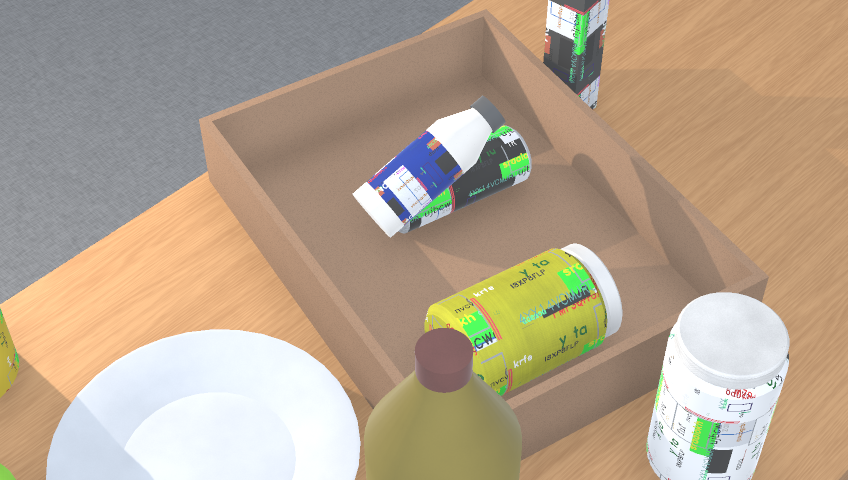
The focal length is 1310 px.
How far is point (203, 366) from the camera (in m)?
1.041
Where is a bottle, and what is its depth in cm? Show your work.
Position in the image: (428, 166)
Endpoints: (371, 215), (495, 107)
Apparent size = sqrt((495 - 371)^2 + (215 - 107)^2) = 164 px
Physical size: about 13.6 cm
Depth = focal length * physical size / apparent size = 1310 * 13.6 / 164 = 108.6 cm
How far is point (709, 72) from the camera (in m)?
1.304
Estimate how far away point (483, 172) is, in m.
1.142
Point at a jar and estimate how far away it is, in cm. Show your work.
Position in the image: (717, 389)
Endpoints: (660, 378), (776, 402)
Apparent size = sqrt((776 - 660)^2 + (402 - 378)^2) = 118 px
Physical size: about 8.0 cm
Depth = focal length * physical size / apparent size = 1310 * 8.0 / 118 = 88.8 cm
